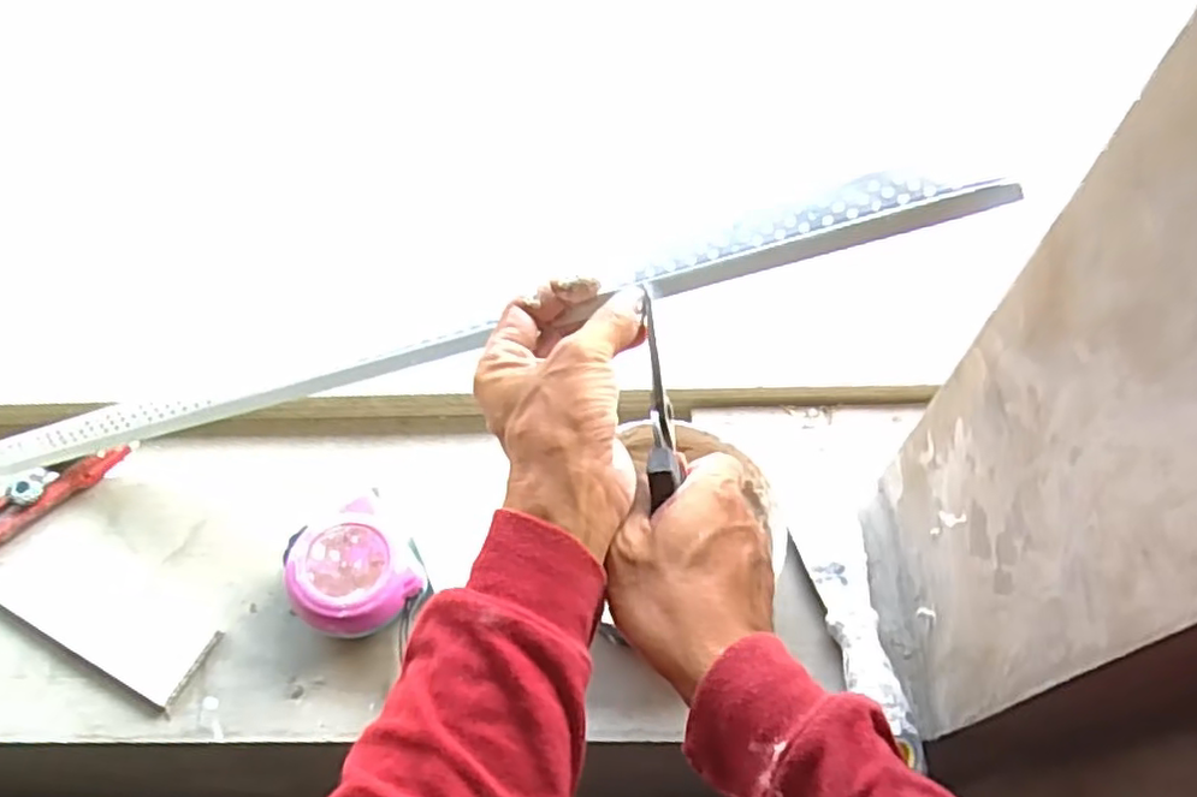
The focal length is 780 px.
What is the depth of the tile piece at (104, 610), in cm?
50.0
